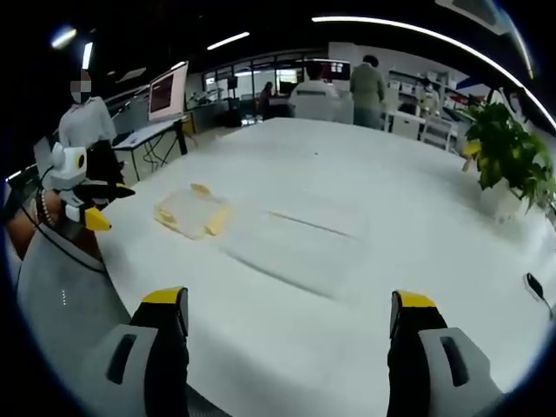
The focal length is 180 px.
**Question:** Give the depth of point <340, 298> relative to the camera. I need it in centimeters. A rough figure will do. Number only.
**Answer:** 20

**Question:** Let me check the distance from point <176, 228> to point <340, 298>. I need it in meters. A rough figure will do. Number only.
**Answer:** 0.30

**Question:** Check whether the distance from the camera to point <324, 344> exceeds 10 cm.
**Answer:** Yes

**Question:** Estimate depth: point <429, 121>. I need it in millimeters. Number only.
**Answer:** 1863

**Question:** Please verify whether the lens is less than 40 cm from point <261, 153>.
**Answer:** No

